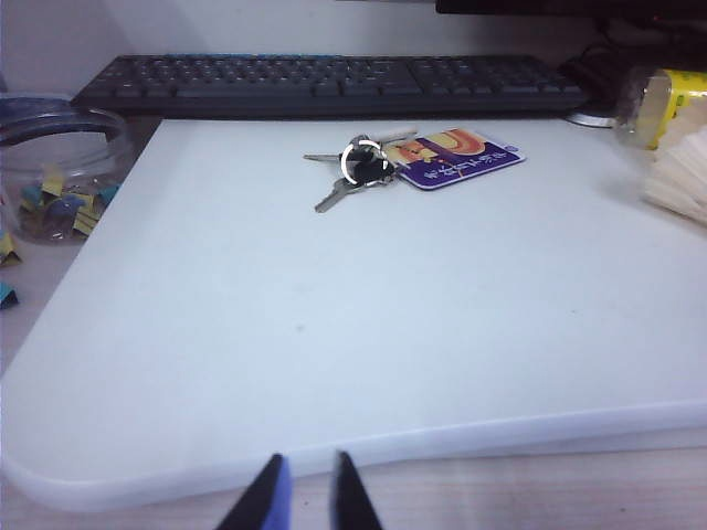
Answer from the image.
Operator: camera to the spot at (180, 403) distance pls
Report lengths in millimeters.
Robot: 202 mm
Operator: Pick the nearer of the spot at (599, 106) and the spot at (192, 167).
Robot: The spot at (192, 167)
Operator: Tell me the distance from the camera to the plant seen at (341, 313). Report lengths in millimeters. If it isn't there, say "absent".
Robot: absent
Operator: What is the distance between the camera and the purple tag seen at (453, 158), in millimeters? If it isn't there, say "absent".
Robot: 381 mm
